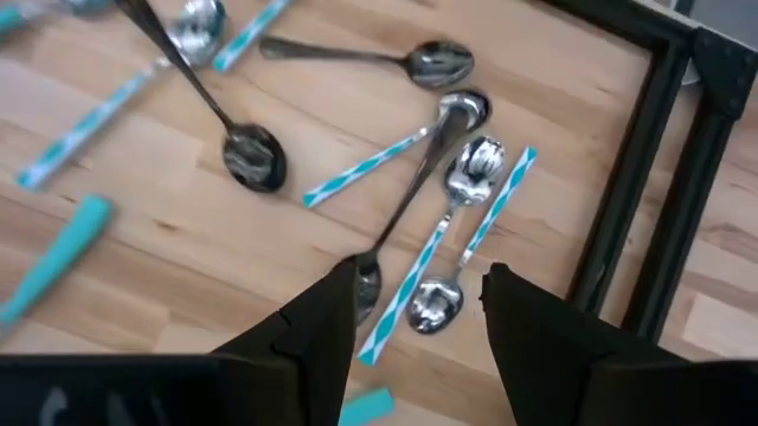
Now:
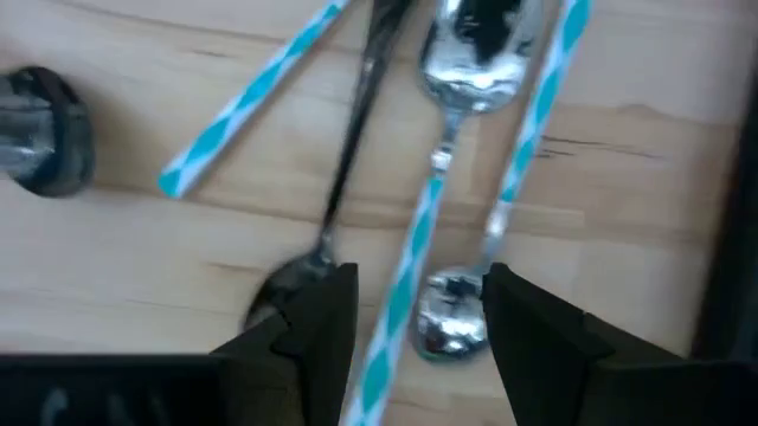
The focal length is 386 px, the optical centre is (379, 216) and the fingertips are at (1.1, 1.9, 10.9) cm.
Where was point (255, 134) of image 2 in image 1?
[354, 186]
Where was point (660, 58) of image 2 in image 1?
[553, 202]
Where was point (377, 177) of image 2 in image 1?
[410, 224]
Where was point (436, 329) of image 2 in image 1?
[418, 312]
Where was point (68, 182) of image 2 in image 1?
[270, 187]
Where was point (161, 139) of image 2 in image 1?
[308, 176]
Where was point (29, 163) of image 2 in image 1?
[259, 175]
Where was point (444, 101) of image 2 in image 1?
[452, 195]
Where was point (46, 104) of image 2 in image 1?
[270, 151]
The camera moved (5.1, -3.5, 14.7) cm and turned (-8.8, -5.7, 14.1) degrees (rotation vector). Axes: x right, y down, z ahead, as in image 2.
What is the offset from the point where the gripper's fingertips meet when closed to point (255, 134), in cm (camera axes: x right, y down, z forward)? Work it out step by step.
In image 1: (354, 186)
Lens distortion: small
Corrected for the turn = (354, 186) rotated by (8.8, 5.7, -14.1) degrees = (378, 128)
Disparity in x = 378 - 255 = 123 px
Pixels from centre = 378 - 379 = -1 px
Depth = (focal length * move right - pixels from centre * move ahead) / disparity = (386 * 5.1 - (-1) * 14.7) / 123 = (1968.6 - (-14.7)) / 123 = 1983.3 / 123 = 16.1 cm
Right of the camera = (x - centre x) * depth / focal length = (255 - 379) * 16.1 / 386 = -5.2 cm
Down from the camera = (y - centre y) * depth / focal length = (134 - 216) * 16.1 / 386 = -3.4 cm
Offset = (right, down, depth) - fingertips = (-5.2, -3.4, 16.1) - (1.1, 1.9, 10.9) = (-6.3, -5.3, 5.2) cm
Is that point where the fingertips would close? no
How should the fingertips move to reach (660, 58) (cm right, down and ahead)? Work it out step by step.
In image 1: (553, 202)
Lens distortion: small
Corrected for the turn = (553, 202) rotated by (8.8, 5.7, -14.1) degrees = (590, 89)
Disparity in x = 590 - 660 = -70 px
Pixels from centre = 590 - 379 = 211 px
Depth = (focal length * move right - pixels from centre * move ahead) / disparity = (386 * 5.1 - 211 * 14.7) / (-70) = (1968.6 - 3101.7) / (-70) = -1133.1 / (-70) = 16.2 cm
Right of the camera ≈ 12.0 cm
Down from the camera ≈ -6.7 cm
Offset = (right, down, depth) - fingertips = (12.0, -6.7, 16.2) - (1.1, 1.9, 10.9) = (10.9, -8.6, 5.3) cm
Is that point where the fingertips would close? no
